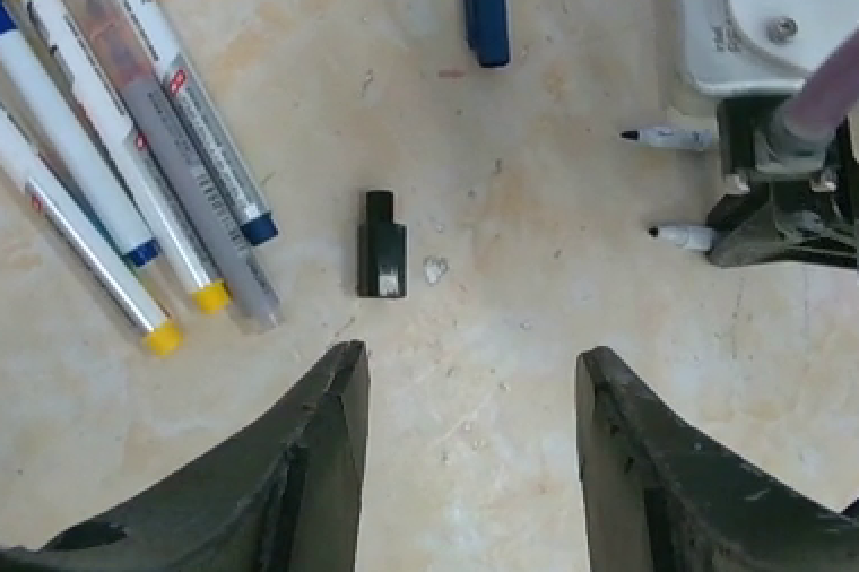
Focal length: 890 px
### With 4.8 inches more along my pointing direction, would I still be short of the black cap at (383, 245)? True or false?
false

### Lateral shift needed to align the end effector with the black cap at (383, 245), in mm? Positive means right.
-29

